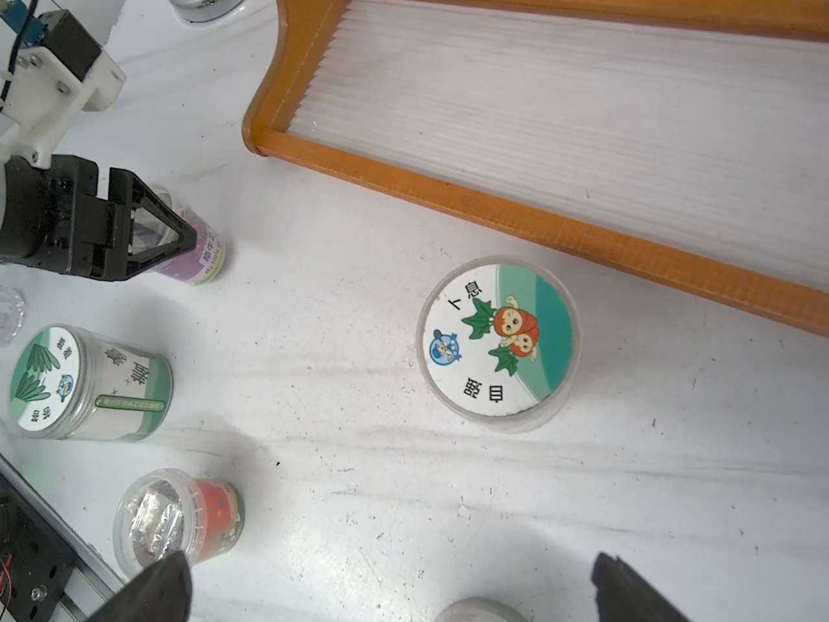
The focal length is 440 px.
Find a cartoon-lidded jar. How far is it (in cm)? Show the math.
Pixel: (498, 325)
Edge pixels: (472, 420), (526, 262)
Apparent size = sqrt((526 - 472)^2 + (420 - 262)^2) = 167 px
True size ≈ 8.1 cm
Depth = focal length * true size / apparent size = 440 * 8.1 / 167 = 21.3 cm
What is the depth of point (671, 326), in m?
0.273
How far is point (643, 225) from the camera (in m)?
0.290
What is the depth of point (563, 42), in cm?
34.2
